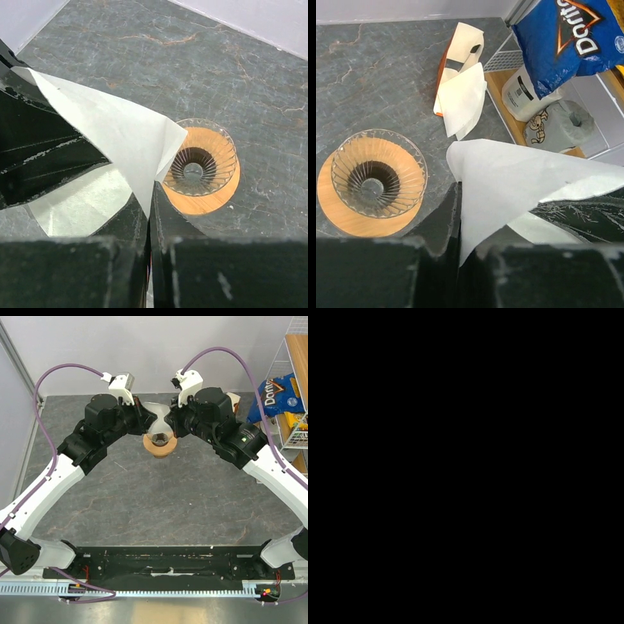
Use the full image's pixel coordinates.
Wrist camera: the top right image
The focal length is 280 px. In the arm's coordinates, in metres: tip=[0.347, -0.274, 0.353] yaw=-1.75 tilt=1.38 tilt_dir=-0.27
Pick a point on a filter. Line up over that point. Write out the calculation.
Filter: at (510, 179)
Spot straight below the gripper: (463, 189)
Offset right in the image: about 0.002 m
Offset up in the image: about -0.009 m (measured parallel to the ground, though from here the point appears above the landing spot)
Image right, in the arm's axes = (cos(yaw), sin(yaw)) = (cos(-1.75), sin(-1.75)) = (-0.178, -0.984)
Image up, in the arm's axes = (-sin(yaw), cos(yaw)) = (0.984, -0.178)
Move = offset right * image right + offset up * image up = 0.002 * (-0.178, -0.984) + (-0.009) * (0.984, -0.178) = (-0.009, 0.000) m
Goal = tip + move = (0.347, -0.274) + (-0.009, 0.000) = (0.338, -0.274) m
Distance to move = sqrt((-0.009)^2 + 0.000^2) = 0.009 m
Already lined up (within 0.02 m)? 0.009 < 0.02, so yes
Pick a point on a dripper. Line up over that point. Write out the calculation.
Dripper: at (376, 176)
Spot straight below the gripper: (463, 189)
Offset right in the image: about -0.025 m
Offset up in the image: about 0.079 m
Image right, in the arm's axes = (cos(yaw), sin(yaw)) = (cos(-1.75), sin(-1.75)) = (-0.178, -0.984)
Image up, in the arm's axes = (-sin(yaw), cos(yaw)) = (0.984, -0.178)
Move = offset right * image right + offset up * image up = -0.025 * (-0.178, -0.984) + 0.079 * (0.984, -0.178) = (0.082, 0.011) m
Goal = tip + move = (0.347, -0.274) + (0.082, 0.011) = (0.429, -0.263) m
Distance to move = sqrt(0.082^2 + 0.011^2) = 0.083 m
Already lined up (within 0.02 m)? 0.083 >= 0.02, so no
